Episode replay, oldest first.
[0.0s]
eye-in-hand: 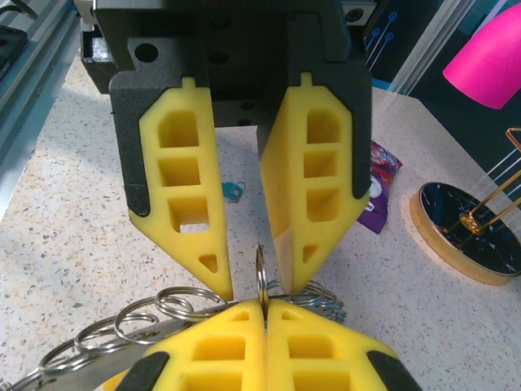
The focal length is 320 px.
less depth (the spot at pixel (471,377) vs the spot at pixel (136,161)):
spot at pixel (136,161)
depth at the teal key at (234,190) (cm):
33.8
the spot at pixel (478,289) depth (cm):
36.1
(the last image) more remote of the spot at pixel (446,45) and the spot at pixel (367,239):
spot at pixel (446,45)
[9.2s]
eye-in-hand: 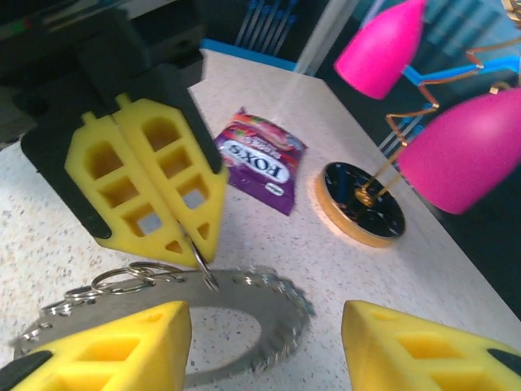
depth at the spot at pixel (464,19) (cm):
55.5
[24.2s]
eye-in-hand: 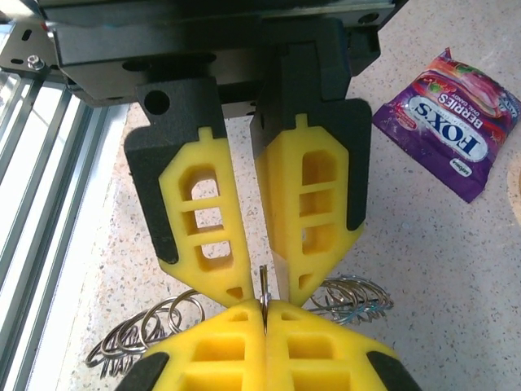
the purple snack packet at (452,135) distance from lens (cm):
33.5
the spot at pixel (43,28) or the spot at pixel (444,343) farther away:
spot at pixel (43,28)
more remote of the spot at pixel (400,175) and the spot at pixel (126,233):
spot at pixel (400,175)
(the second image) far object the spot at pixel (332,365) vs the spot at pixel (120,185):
spot at pixel (332,365)
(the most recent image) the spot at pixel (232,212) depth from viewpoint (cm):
9.1
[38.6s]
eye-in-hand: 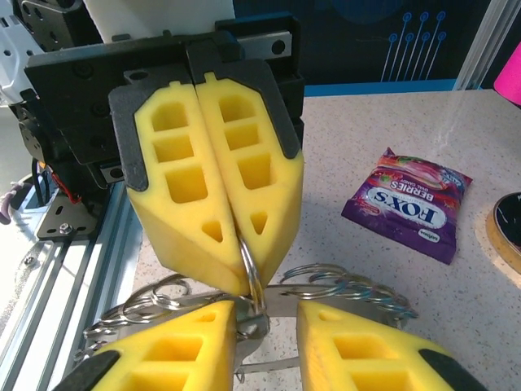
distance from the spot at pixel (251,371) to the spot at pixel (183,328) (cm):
23.5
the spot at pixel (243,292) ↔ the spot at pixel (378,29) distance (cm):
72.9
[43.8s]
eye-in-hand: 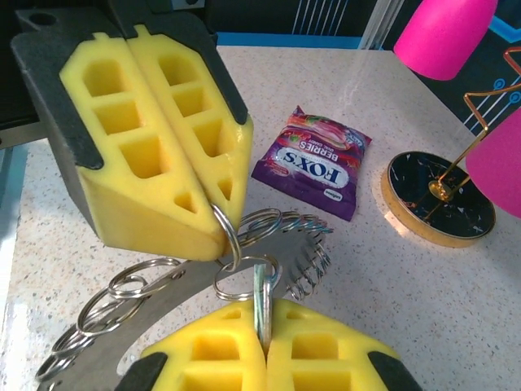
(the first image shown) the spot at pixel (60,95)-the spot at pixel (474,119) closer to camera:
spot at pixel (60,95)
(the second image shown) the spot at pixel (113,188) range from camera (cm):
10.3
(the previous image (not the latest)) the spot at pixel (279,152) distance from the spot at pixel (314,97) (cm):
60.6
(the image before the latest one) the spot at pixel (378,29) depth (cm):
65.6
